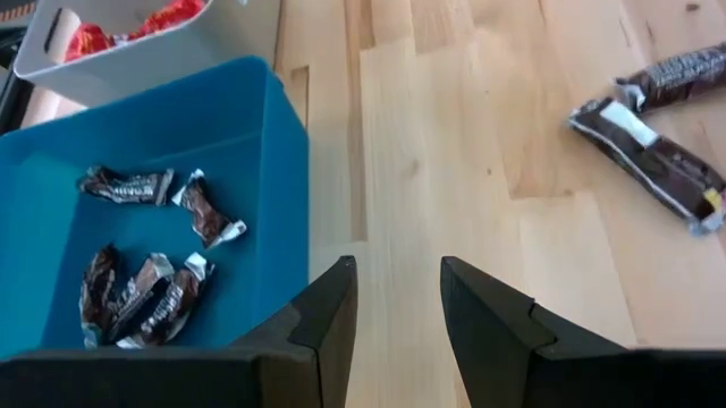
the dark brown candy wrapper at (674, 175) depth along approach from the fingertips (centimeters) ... 8.0
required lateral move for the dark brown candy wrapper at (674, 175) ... right
